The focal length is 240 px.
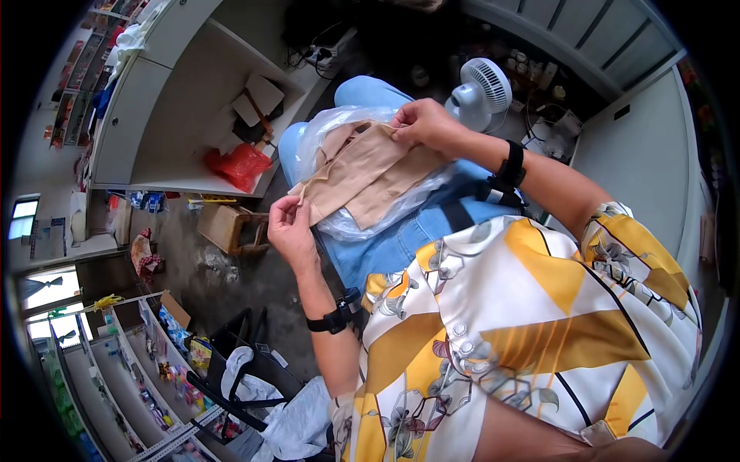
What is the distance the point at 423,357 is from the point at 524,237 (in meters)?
0.161

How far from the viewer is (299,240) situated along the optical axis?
0.348 meters

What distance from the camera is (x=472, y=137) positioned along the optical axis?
0.885 feet

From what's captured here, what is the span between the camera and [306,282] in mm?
350

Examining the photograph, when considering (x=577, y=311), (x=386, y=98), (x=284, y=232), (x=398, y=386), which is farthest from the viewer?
(x=386, y=98)

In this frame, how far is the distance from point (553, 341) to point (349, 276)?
1.137 ft

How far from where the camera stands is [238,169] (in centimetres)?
99.5

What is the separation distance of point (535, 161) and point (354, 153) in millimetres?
281

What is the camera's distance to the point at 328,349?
35.3 cm

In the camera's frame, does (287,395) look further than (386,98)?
Yes

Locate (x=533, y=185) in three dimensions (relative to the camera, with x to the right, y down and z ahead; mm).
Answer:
(213, -69, 258)

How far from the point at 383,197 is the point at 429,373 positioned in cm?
28.8

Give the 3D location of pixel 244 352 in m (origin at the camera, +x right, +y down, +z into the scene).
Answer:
(-0.586, 0.527, 0.884)

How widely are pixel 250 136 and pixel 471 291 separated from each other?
51.01 inches

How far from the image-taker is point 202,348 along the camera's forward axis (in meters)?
1.446

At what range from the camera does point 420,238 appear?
0.322 m

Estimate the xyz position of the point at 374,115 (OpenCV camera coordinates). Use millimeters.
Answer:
(3, -192, 337)

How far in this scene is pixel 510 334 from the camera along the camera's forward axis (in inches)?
6.86

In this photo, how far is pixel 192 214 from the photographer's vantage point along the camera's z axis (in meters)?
1.552

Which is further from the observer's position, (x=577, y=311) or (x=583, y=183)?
(x=583, y=183)

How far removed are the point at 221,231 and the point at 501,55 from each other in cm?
166.6

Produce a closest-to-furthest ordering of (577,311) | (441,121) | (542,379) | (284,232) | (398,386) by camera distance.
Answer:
(542,379) < (577,311) < (398,386) < (441,121) < (284,232)

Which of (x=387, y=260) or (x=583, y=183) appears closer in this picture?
(x=583, y=183)
